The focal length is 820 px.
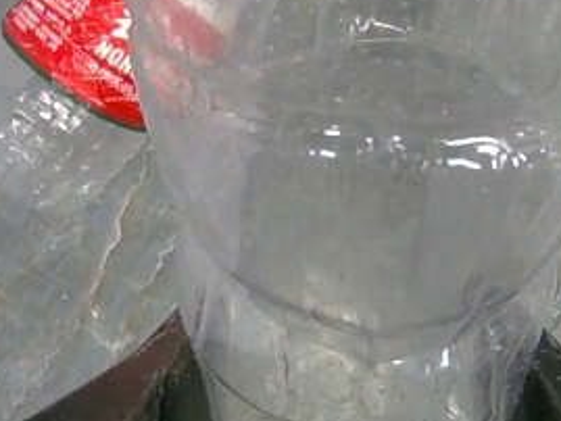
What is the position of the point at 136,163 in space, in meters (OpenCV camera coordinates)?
(-0.057, -0.019, 0.335)

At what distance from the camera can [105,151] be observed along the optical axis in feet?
0.962

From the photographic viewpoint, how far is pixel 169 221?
1.092 feet

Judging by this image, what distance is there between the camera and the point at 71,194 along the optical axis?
0.985 feet

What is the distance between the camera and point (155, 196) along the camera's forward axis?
13.14 inches

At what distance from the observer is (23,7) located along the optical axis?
0.921 feet

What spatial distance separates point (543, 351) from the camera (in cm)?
11.4

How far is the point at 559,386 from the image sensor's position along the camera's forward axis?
99mm

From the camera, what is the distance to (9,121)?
0.923 feet

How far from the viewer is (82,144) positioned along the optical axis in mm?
287
